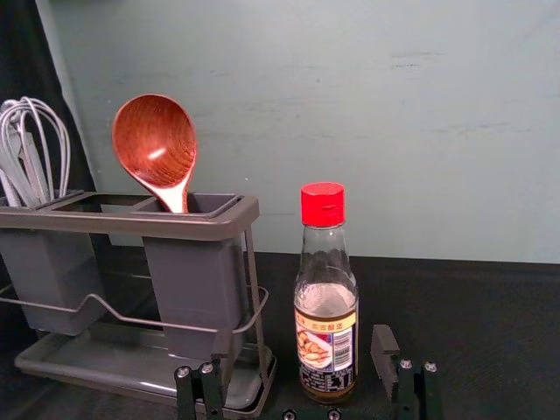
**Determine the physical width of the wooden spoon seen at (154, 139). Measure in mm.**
I'd put it at 59mm.

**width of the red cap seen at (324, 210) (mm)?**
27mm, roughly.

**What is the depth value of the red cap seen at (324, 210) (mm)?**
Estimated at 217mm.

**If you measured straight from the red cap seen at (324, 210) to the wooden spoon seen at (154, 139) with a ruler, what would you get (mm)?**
Roughly 143mm in a straight line.

